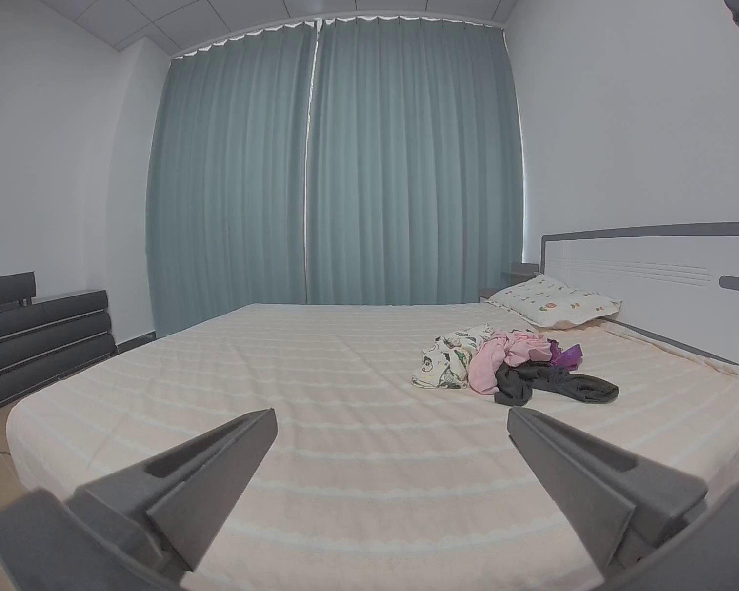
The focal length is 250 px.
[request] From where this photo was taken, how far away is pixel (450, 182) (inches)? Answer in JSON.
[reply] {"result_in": 68.1}
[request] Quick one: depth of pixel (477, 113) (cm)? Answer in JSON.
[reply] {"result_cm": 160.8}
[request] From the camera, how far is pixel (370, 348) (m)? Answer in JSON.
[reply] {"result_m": 0.836}
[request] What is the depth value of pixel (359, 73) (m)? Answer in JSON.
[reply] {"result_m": 1.615}
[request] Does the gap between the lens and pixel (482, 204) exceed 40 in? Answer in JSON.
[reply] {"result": true}
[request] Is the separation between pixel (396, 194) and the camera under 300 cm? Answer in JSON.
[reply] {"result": true}
